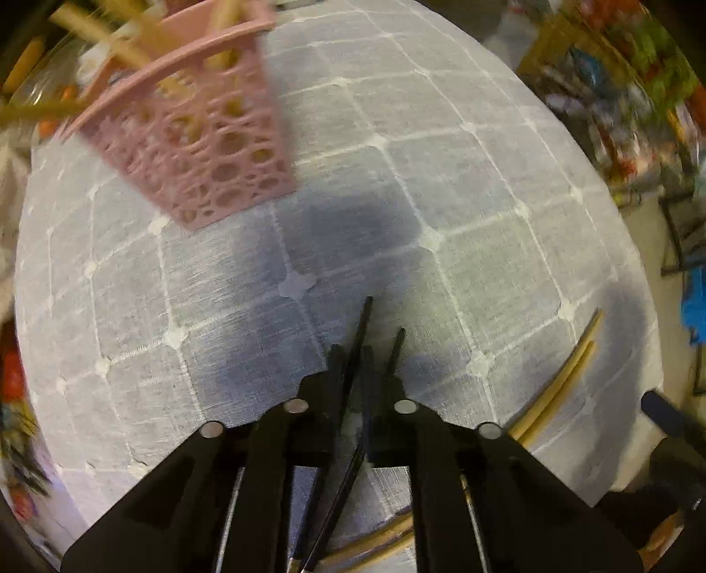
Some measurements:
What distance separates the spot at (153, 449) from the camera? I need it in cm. around 10.5 centimeters
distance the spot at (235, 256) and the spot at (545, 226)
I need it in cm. around 18.9 centimeters
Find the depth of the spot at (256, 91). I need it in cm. around 7.1 centimeters
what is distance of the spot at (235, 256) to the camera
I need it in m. around 0.131 meters
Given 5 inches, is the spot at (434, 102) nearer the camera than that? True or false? false
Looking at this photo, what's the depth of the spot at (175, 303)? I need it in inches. around 4.9 inches
